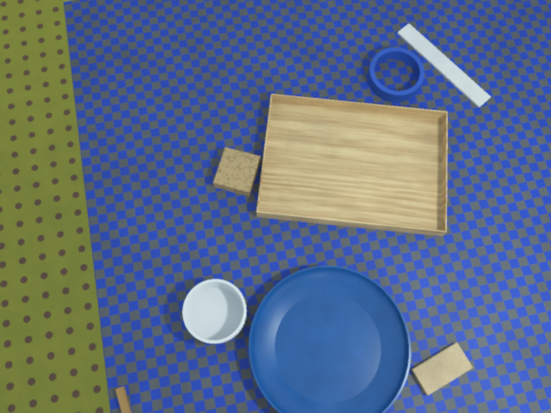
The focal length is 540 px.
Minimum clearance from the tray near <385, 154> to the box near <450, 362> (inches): 6in
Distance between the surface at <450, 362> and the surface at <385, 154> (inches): 13in
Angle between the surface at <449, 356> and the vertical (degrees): 90°
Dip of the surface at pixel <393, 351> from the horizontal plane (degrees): 28°
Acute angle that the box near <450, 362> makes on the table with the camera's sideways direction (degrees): 29°
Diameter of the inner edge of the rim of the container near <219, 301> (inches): 3in
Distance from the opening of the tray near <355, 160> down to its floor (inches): 1in
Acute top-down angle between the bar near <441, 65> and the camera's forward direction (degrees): 43°
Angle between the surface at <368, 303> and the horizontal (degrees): 23°
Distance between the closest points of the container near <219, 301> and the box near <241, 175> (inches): 6in
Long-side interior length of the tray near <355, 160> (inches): 11in
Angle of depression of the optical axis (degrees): 72°
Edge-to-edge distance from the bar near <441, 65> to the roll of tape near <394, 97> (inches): 1in
